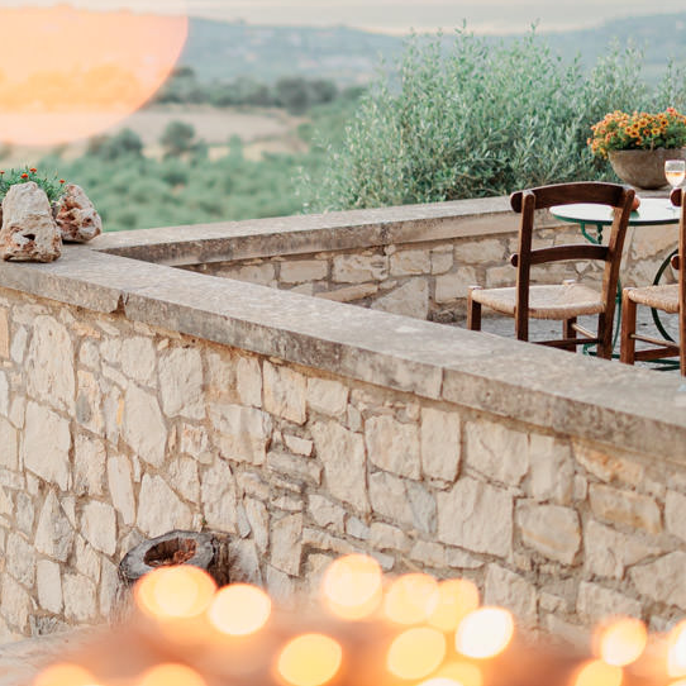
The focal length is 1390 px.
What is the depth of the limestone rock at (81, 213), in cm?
562.1
